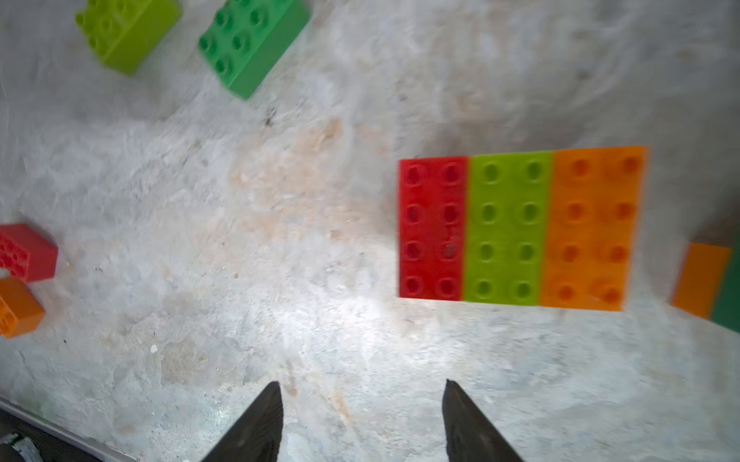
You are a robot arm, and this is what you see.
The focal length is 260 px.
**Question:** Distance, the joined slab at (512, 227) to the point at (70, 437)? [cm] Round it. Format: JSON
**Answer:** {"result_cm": 48}

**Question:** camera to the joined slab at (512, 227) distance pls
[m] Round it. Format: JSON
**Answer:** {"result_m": 0.12}

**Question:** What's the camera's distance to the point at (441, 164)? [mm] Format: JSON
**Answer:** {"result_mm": 120}

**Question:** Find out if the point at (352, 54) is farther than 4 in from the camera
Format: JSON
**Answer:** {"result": true}

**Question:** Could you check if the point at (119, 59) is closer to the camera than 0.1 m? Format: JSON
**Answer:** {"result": false}

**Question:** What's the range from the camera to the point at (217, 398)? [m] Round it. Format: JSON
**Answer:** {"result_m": 0.23}

